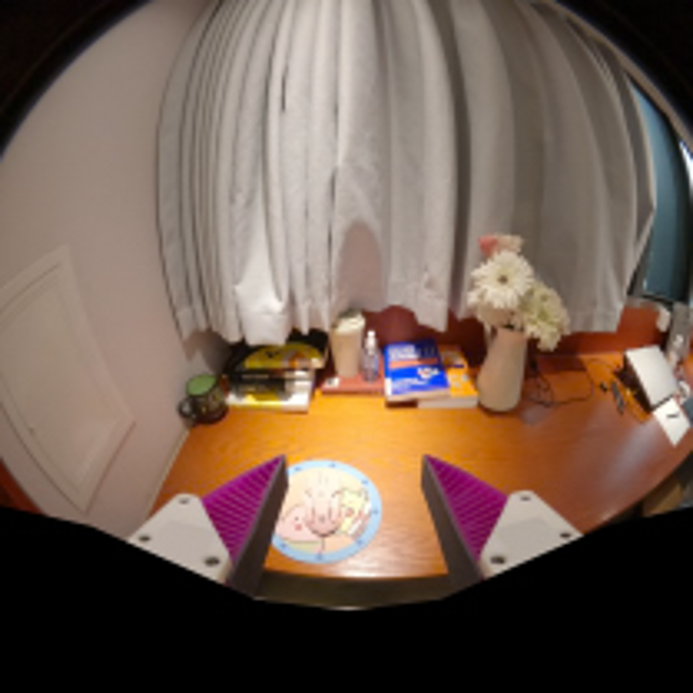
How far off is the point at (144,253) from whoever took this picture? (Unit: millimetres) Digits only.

462

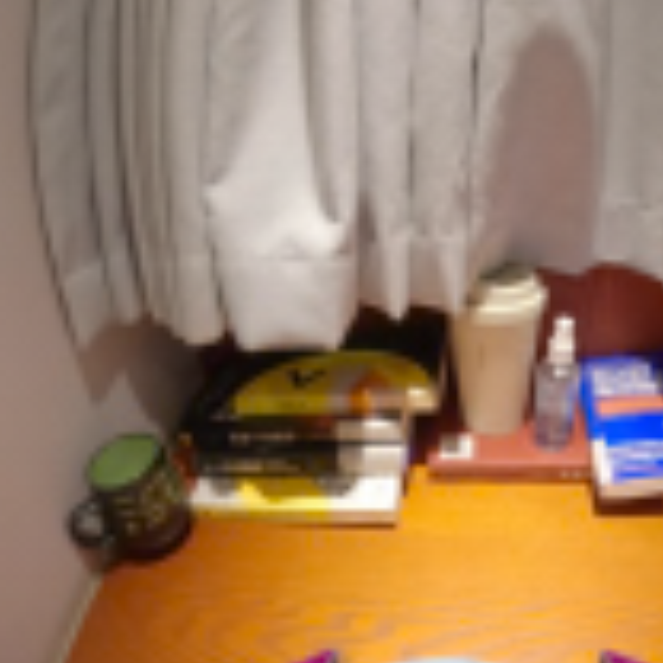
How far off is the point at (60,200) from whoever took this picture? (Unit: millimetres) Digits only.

447

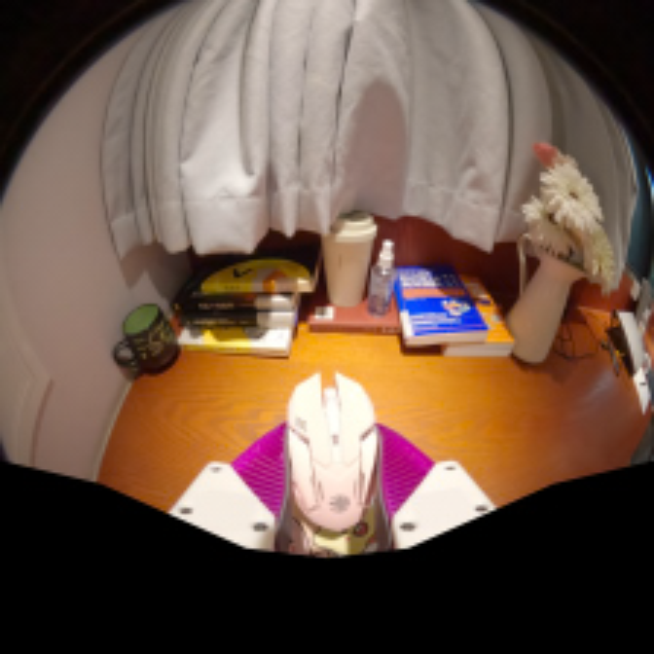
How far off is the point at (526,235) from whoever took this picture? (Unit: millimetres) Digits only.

348

